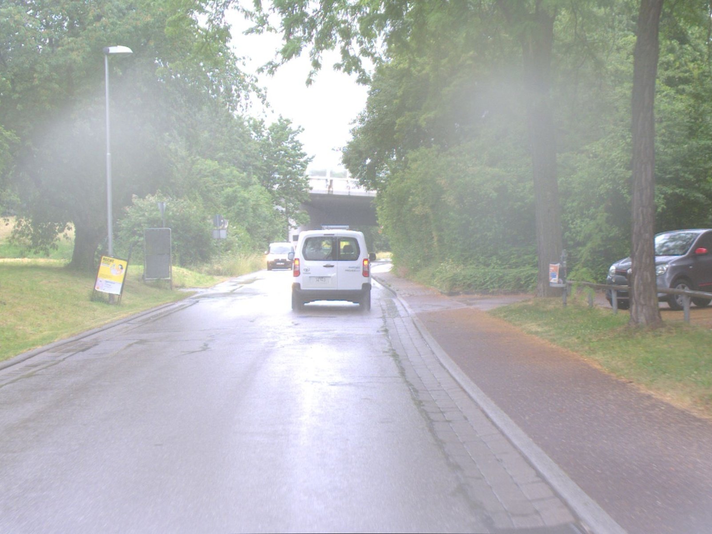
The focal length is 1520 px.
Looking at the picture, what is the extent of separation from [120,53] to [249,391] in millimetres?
23825

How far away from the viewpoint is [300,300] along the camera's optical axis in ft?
111

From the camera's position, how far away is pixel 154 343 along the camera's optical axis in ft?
72.4

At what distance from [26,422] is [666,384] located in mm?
5841

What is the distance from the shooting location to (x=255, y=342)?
850 inches

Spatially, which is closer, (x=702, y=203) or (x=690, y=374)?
(x=690, y=374)

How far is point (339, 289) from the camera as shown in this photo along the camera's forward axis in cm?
3332

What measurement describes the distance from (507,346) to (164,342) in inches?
204

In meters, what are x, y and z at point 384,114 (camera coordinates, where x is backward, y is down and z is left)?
(-56.31, -5.60, -1.04)

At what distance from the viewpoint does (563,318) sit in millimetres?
24623

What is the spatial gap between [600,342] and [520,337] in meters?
2.90

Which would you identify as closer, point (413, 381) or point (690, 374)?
point (690, 374)

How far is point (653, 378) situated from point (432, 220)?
41.9 meters

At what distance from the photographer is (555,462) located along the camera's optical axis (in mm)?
10021

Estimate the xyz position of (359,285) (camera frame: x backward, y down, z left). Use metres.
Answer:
(-33.34, 0.40, -0.08)

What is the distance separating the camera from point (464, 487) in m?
9.38

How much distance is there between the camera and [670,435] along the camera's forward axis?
1109cm

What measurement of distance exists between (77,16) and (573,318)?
73.0 ft

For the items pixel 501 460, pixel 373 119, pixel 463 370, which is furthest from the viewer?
pixel 373 119

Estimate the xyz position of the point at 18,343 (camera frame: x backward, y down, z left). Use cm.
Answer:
(-2259, 113, 501)

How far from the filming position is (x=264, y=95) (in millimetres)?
47190

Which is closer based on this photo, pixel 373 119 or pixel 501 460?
pixel 501 460

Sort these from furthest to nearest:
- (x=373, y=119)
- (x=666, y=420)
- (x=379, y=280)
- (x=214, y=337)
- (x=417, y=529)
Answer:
1. (x=373, y=119)
2. (x=379, y=280)
3. (x=214, y=337)
4. (x=666, y=420)
5. (x=417, y=529)
